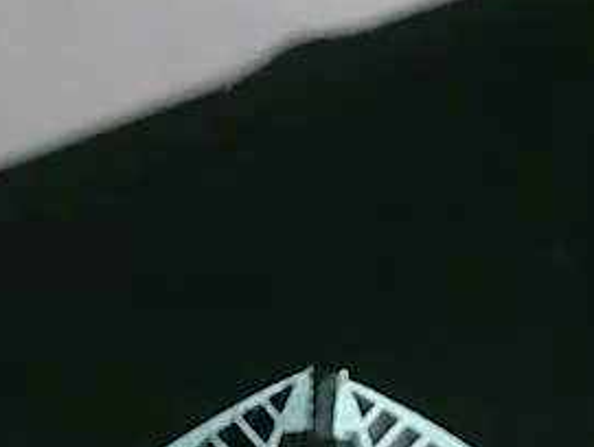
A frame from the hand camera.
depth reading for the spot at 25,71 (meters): 0.561
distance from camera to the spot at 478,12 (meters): 0.462
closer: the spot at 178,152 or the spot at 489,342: spot at 489,342
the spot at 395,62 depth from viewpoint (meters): 0.452
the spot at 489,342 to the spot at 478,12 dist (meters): 0.188
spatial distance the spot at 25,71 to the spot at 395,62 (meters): 0.221
